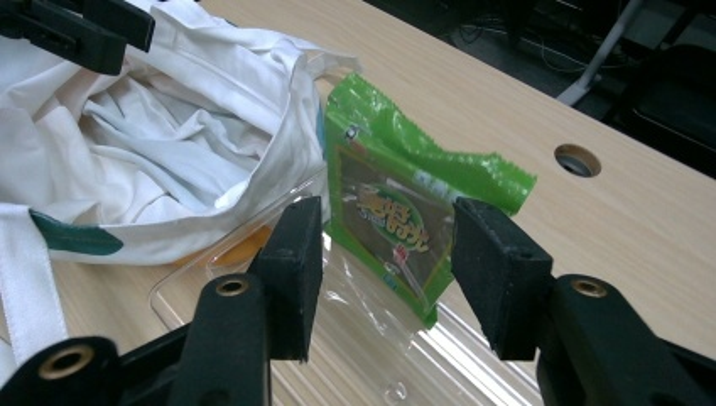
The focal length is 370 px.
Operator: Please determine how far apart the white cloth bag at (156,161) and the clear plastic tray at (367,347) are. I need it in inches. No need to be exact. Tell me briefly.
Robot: About 10 in, straight-line.
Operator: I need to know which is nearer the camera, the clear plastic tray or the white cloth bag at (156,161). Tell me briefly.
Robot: It looks like the clear plastic tray is nearer.
